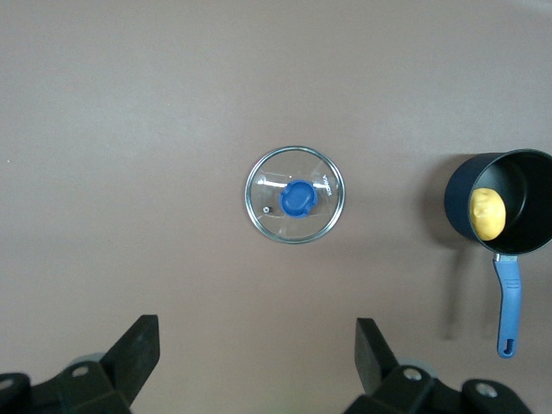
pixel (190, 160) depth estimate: 0.572 meters
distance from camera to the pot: 0.581 meters
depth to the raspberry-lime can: not in frame
